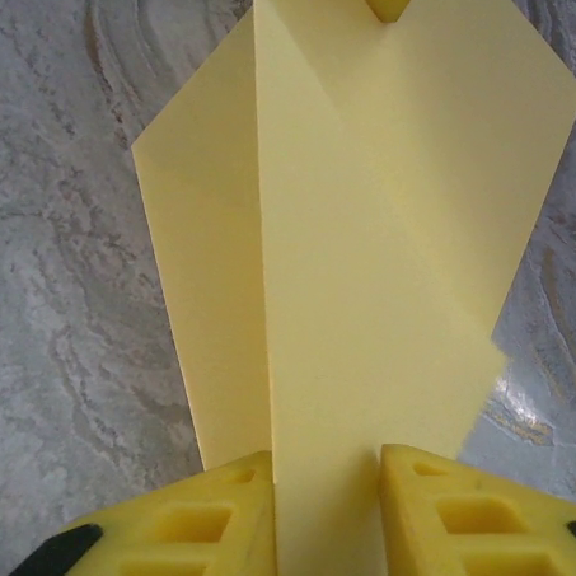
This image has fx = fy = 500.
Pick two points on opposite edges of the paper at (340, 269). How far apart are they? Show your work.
True span ≈ 9.0 cm
Edges: (146, 212), (496, 315)
Apparent span = √((496 - 146)² + (315 - 212)²) = 365 px
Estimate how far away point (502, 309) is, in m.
0.131
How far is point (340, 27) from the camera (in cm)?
11.6
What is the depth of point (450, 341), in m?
0.120
